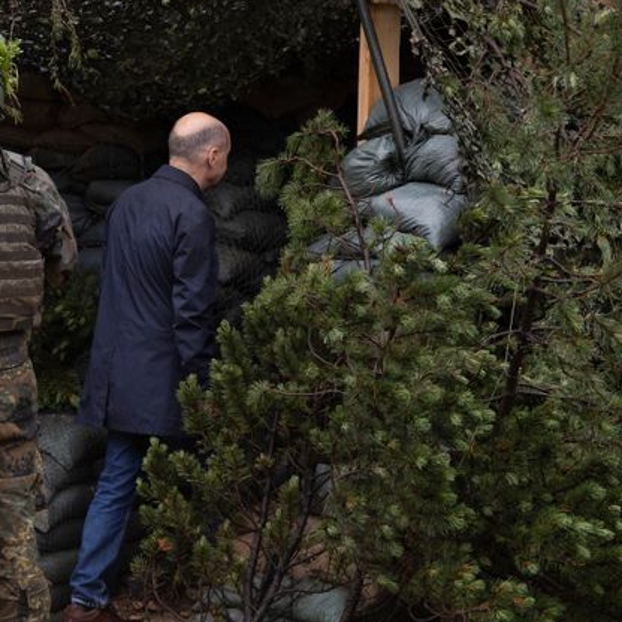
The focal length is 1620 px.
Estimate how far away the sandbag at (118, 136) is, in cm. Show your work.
Opposite edges: (82, 128), (145, 138)
Actual span: about 29.8 cm
Span in pixels = sqrt((145 - 82)^2 + (138 - 128)^2) = 64 px
Distance from the camera = focal length * actual span / span in pixels = 1620 * 29.8 / 64 = 754.3 cm
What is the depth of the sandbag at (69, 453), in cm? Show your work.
Opposite edges: (50, 413), (50, 493)
Actual span: about 32.2 cm
Span in pixels = 493 - 413 = 80 px
Distance from the camera = focal length * actual span / span in pixels = 1620 * 32.2 / 80 = 652.1 cm
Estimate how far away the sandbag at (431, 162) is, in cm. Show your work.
Opposite edges: (406, 163), (462, 163)
Actual span: about 20.2 cm
Span in pixels = 462 - 406 = 56 px
Distance from the camera = focal length * actual span / span in pixels = 1620 * 20.2 / 56 = 584.4 cm
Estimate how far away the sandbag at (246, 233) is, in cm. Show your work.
Opposite edges: (215, 231), (286, 231)
Actual span: about 30.0 cm
Span in pixels = 286 - 215 = 71 px
Distance from the camera = focal length * actual span / span in pixels = 1620 * 30.0 / 71 = 684.5 cm
